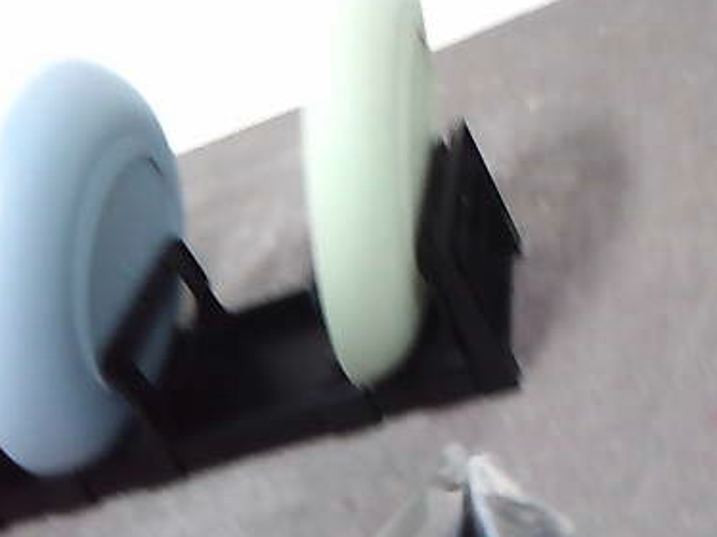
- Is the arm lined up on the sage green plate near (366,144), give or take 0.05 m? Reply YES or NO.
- YES.
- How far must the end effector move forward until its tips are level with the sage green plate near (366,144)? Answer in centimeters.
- 18.7 cm from the fingertips.
